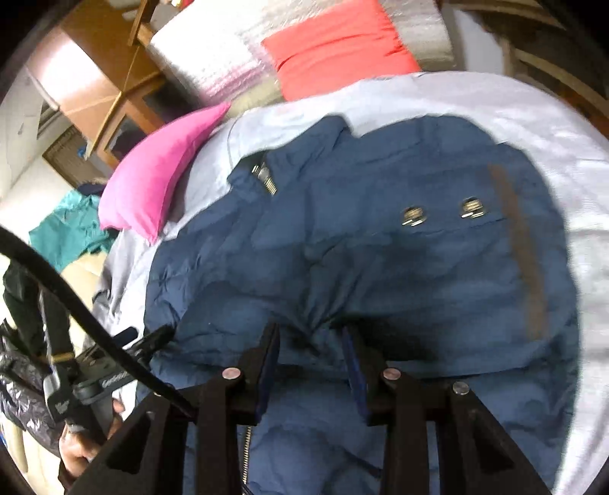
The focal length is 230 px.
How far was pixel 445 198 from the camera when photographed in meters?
0.136

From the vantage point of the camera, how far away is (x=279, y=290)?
0.519ft

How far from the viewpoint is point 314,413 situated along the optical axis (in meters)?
0.132

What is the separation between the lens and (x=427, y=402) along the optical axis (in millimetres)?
63

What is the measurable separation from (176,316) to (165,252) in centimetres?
12.1

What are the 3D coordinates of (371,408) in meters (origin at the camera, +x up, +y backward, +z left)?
(-0.047, -0.063, -0.021)

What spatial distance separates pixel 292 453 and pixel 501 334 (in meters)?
0.150

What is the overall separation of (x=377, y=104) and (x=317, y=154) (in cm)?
19.2

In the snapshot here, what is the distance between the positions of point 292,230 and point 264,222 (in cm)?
2.9

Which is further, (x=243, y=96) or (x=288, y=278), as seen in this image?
(x=243, y=96)

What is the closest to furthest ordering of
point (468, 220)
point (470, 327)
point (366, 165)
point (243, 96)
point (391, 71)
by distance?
point (470, 327)
point (468, 220)
point (366, 165)
point (391, 71)
point (243, 96)

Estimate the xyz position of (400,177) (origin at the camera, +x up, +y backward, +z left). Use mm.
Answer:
(68, -167, -75)

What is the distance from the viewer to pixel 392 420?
5.6 cm

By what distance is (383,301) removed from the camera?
0.416ft

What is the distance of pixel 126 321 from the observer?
16.49 inches

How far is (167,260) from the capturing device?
293 mm

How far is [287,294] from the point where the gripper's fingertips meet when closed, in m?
0.033

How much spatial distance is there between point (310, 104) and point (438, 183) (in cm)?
43.4

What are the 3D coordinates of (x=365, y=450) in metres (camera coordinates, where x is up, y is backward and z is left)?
(-0.113, -0.104, -0.036)

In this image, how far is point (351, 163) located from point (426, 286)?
164mm

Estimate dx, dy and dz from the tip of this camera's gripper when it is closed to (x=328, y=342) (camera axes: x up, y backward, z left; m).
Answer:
(-0.012, -0.008, -0.012)

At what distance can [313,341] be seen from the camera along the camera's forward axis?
0.143 metres

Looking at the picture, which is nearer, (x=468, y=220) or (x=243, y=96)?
(x=468, y=220)

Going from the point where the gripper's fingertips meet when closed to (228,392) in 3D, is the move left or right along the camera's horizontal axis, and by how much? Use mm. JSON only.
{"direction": "left", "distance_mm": 27}

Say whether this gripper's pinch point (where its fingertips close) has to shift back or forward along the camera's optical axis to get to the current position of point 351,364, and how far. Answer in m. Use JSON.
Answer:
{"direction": "back", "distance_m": 0.039}

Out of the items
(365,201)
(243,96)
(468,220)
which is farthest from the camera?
(243,96)
